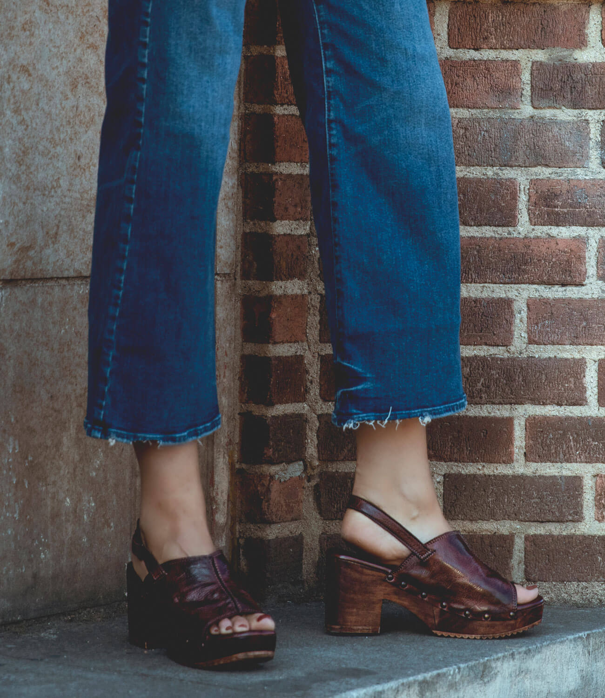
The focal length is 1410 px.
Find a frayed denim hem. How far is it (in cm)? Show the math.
Position in the image: (151, 437)
Edges: (86, 434), (219, 426)
Span in the image = √((219 − 86)² + (434 − 426)²) = 133 px
Real span ≈ 13.8 cm
Depth = focal length × real span / span in the image = 1410 × 13.8 / 133 = 146.3 cm
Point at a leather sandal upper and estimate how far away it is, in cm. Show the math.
Position in the image: (445, 570)
Edges: (347, 505), (514, 615)
Span in the image = √((514 − 347)² + (615 − 505)²) = 200 px
Real span ≈ 22.5 cm
Depth = focal length × real span / span in the image = 1410 × 22.5 / 200 = 158.6 cm
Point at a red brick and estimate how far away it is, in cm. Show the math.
Position in the image: (513, 498)
Edges: (443, 496), (581, 499)
Span in the image = √((581 − 443)² + (499 − 496)²) = 138 px
Real span ≈ 17.9 cm
Depth = focal length × real span / span in the image = 1410 × 17.9 / 138 = 182.9 cm
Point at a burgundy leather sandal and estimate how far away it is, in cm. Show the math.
Position in the image: (423, 587)
Edges: (327, 570), (543, 608)
Span in the image = √((543 − 327)² + (608 − 570)²) = 219 px
Real span ≈ 24.7 cm
Depth = focal length × real span / span in the image = 1410 × 24.7 / 219 = 159.0 cm
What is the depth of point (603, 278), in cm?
183.6
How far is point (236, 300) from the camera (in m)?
1.87
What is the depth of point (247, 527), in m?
1.87
